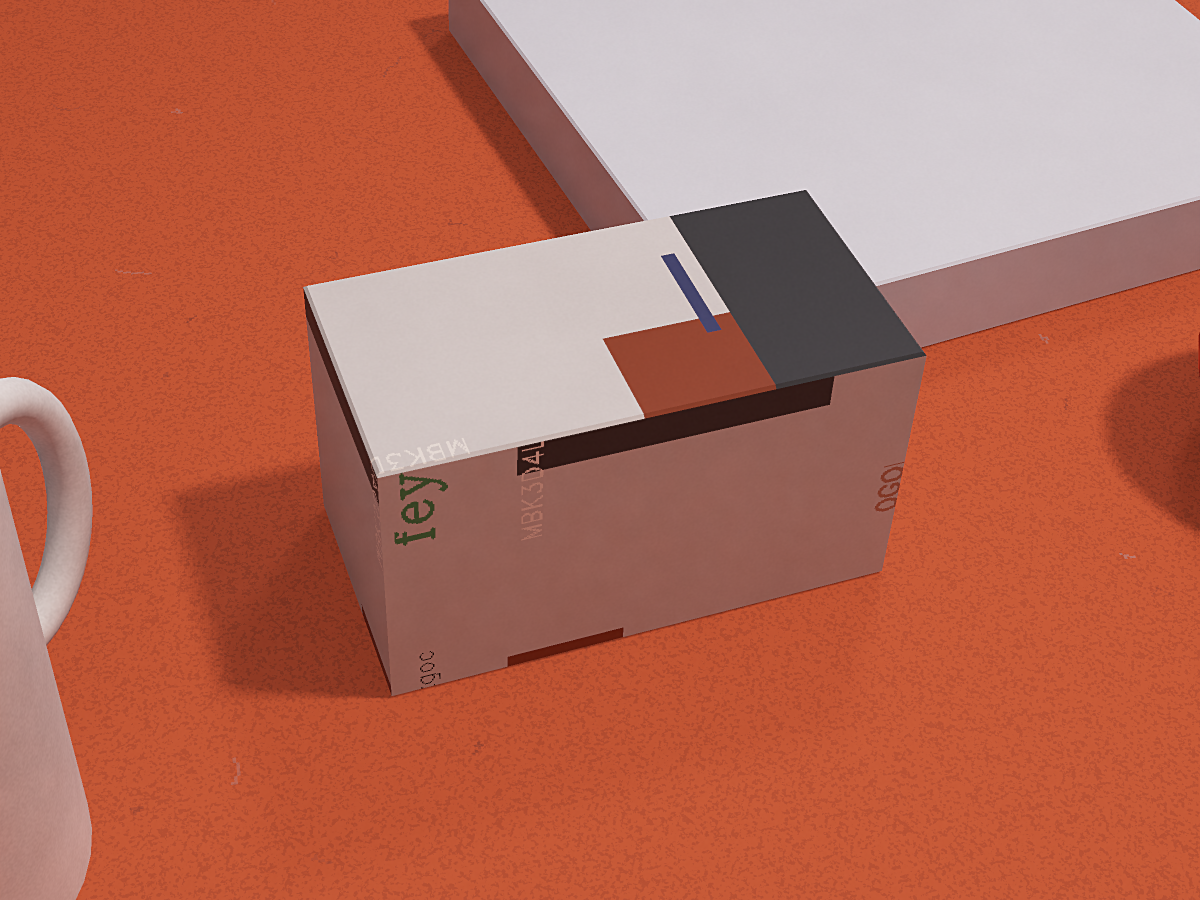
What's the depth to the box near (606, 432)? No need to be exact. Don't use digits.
four hundred nineteen millimetres
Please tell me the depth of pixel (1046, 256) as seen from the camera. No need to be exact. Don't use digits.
five hundred fifty-three millimetres
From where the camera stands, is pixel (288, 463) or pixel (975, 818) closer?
pixel (975, 818)
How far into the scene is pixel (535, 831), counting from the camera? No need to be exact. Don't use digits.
four hundred thirty-one millimetres
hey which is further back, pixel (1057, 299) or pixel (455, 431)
pixel (1057, 299)
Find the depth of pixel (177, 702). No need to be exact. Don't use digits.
four hundred fifty-three millimetres
